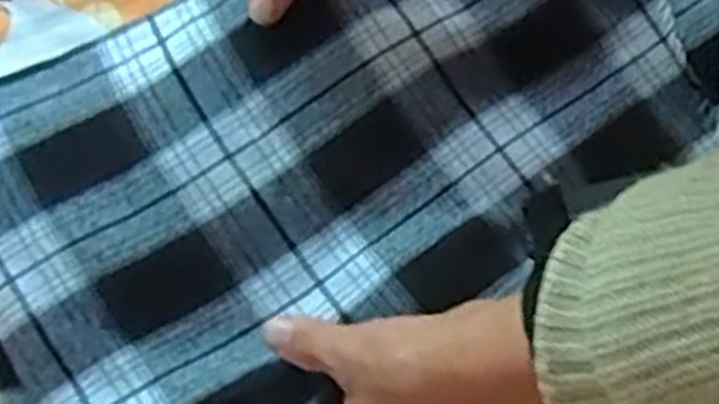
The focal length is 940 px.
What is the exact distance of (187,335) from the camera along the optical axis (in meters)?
0.501

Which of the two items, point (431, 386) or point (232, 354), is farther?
point (232, 354)

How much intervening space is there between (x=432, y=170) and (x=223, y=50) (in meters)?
0.130

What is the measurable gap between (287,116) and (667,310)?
0.865 feet

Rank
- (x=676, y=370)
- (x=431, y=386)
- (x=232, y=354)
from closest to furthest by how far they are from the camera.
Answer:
1. (x=676, y=370)
2. (x=431, y=386)
3. (x=232, y=354)

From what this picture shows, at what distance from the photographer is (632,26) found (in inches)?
20.25

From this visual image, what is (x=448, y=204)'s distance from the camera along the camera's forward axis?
19.88 inches

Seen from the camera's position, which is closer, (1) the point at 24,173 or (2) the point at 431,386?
(2) the point at 431,386

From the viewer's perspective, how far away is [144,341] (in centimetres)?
49.9

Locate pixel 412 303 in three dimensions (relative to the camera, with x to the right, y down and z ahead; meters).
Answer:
(0.028, 0.051, 0.485)

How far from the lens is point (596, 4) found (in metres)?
0.505

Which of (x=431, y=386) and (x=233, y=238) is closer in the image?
(x=431, y=386)

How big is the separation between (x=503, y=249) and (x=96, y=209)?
0.683ft

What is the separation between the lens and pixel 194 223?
1.654ft

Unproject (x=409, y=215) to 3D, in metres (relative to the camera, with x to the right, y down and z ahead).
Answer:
(0.028, 0.007, 0.508)

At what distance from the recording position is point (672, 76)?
0.513 m

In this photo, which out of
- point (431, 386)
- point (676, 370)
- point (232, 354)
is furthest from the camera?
point (232, 354)

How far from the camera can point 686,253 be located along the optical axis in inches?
11.63

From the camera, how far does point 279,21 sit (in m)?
0.514

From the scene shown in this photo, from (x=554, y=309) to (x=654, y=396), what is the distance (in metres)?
0.048

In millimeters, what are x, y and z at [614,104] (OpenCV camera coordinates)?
(143, -54, 511)

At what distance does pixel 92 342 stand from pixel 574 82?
28.4 cm

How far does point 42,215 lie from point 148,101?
0.076m
